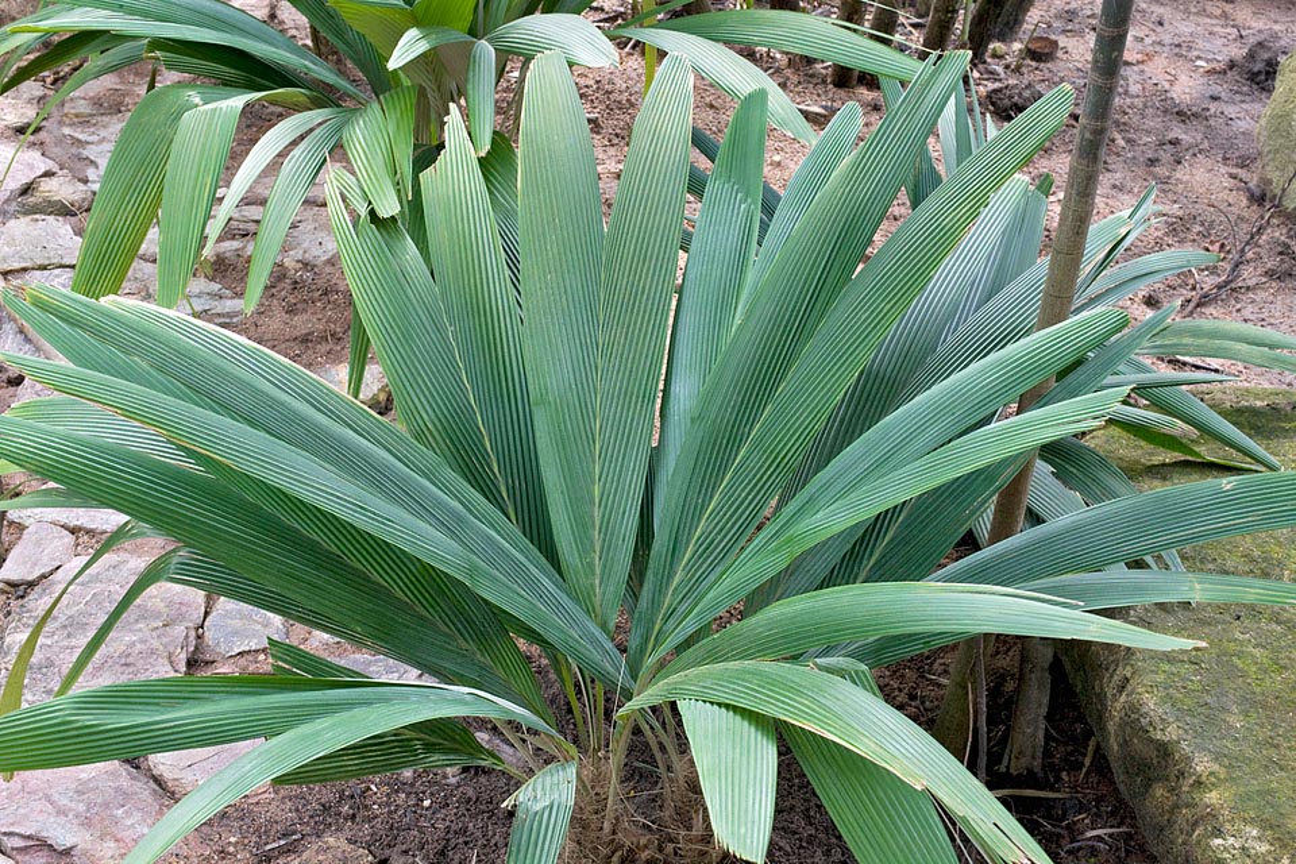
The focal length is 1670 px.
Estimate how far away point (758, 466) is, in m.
1.458
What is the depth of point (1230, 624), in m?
1.651
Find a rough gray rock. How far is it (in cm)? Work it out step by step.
Pixel: (193, 766)
Edges: (153, 776), (259, 741)
Span in the image = sqrt((259 - 153)^2 + (776 - 741)^2) = 112 px
Physical span ≈ 12.0 cm
Distance = focal length * physical span / span in the image = 1670 * 12.0 / 112 = 178.9 cm
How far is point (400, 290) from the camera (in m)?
1.564
